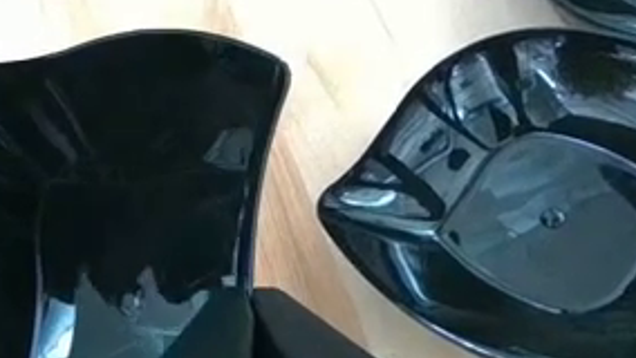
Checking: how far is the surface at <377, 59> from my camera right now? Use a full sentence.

From the viewpoint of this photo, the surface at <377, 59> is 23.9 centimetres away.

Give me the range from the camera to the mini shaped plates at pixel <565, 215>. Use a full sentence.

By my estimate, the mini shaped plates at pixel <565, 215> are 18.9 centimetres from the camera.

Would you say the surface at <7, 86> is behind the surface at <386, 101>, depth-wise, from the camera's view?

No

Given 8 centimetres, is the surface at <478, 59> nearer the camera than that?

No

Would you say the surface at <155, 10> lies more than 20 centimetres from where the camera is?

Yes

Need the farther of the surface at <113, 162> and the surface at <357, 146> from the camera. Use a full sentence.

Ranking the surface at <113, 162> and the surface at <357, 146> by depth, the farther comes out as the surface at <357, 146>.

